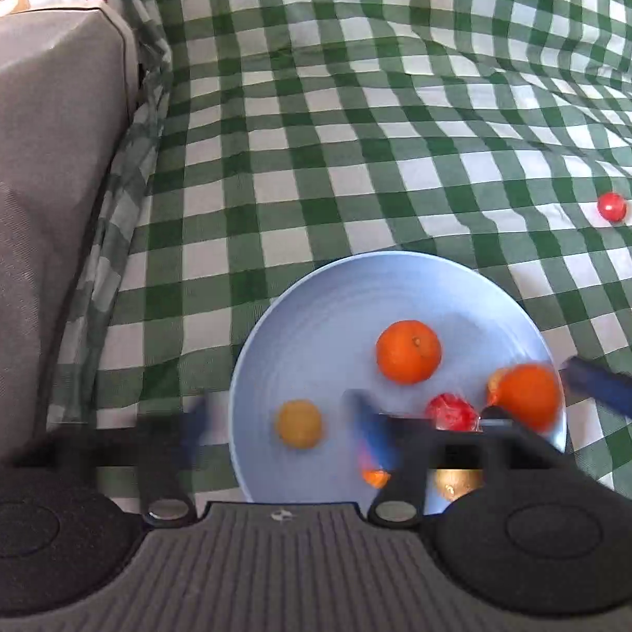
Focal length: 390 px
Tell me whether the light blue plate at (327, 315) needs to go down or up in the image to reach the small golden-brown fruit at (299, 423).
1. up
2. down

2. down

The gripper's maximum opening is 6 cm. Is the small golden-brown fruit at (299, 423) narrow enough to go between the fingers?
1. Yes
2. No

1. Yes

